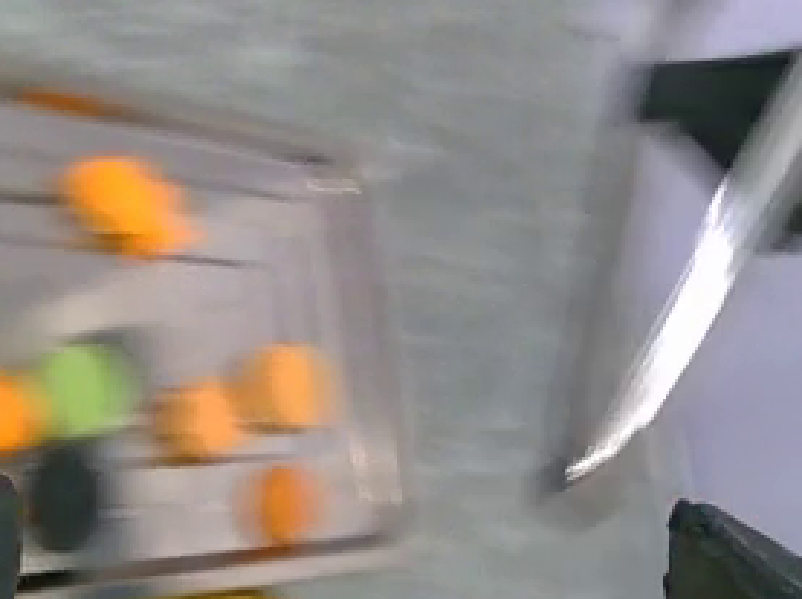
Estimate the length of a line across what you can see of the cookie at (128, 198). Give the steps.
Real span ≈ 4.8 cm
Edges: (128, 157), (128, 256)
Apparent span = 256 - 157 = 99 px
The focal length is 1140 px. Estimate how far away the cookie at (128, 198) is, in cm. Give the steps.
Distance = focal length × real span / apparent span = 1140 × 4.8 / 99 = 55.3 cm
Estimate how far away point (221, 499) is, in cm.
57.8
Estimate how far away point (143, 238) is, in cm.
56.6
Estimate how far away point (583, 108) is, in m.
0.941
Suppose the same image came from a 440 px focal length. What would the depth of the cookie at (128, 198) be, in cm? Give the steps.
Distance = focal length × real span / apparent span = 440 × 4.8 / 99 = 21.3 cm
